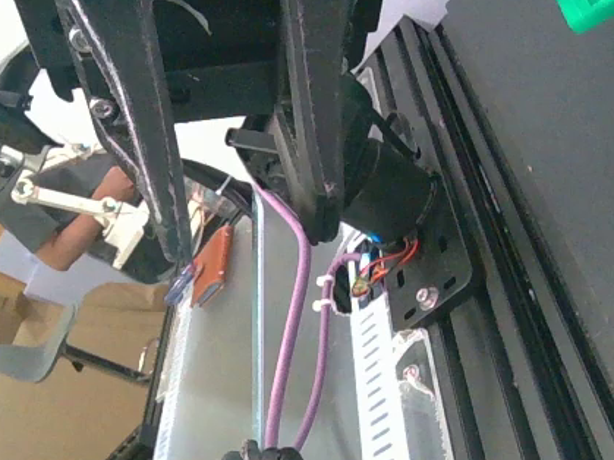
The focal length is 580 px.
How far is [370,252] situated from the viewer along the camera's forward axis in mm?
471

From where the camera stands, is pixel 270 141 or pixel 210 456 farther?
pixel 210 456

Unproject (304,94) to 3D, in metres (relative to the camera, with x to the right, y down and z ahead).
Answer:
(-0.001, -0.027, 0.120)

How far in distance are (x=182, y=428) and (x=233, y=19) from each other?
1.913 feet

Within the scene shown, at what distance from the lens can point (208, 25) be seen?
0.537 feet

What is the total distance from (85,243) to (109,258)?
7.3cm

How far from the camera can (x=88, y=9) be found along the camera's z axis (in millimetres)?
120

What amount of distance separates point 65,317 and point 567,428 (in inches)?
92.72

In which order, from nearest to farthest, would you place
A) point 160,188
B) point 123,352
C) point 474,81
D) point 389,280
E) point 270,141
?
point 160,188, point 270,141, point 389,280, point 474,81, point 123,352

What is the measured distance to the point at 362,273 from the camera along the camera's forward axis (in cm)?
45.5

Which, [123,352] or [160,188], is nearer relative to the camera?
[160,188]

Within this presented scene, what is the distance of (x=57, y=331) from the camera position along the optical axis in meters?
2.264

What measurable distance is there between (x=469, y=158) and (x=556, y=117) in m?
0.075

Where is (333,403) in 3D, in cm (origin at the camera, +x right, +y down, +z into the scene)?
(2.0, 13.0, 42.5)

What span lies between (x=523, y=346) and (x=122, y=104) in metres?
0.258

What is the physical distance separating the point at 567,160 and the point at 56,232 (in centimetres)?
138.7

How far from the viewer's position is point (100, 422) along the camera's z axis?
305.7 cm

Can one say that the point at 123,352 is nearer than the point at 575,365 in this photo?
No

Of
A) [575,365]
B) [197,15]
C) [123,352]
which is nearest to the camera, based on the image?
[197,15]

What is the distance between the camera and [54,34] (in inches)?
6.49

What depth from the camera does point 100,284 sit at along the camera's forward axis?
11.745 ft

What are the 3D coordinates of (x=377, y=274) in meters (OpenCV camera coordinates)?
(0.051, 0.034, 0.434)

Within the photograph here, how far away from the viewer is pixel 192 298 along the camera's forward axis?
0.793m
